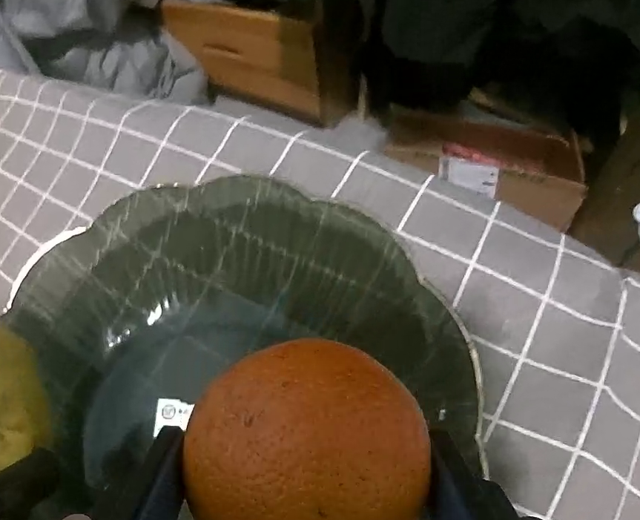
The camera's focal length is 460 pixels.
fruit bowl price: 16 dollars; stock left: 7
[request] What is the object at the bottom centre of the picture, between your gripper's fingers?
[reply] It looks like an orange, a round citrus fruit with dimpled skin.
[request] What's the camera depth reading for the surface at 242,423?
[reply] It's about 9.0 cm away.
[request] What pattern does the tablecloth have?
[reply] It has a grid of white lines on a grey background.
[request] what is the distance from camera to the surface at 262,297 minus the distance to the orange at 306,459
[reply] About 14.5 cm further away.
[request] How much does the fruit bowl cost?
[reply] The fruit bowl costs 16 dollars.
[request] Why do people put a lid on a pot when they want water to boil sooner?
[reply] A lid keeps heat and steam from escaping, so the water warms up faster.
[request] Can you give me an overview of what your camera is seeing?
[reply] I'm looking down at a table with a cloth on it, where a translucent bowl with a wavy rim is sitting. A round fruit is between my gripper's fingers over the bowl, and part of a yellowish object shows at the left edge. Beyond the table are a piece of wooden furniture, an open cardboard box and some grey fabric.
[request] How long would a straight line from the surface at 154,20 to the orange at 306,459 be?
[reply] My estimate is 86.6 cm.
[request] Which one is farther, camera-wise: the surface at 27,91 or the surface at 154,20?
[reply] The farther one is the surface at 154,20.
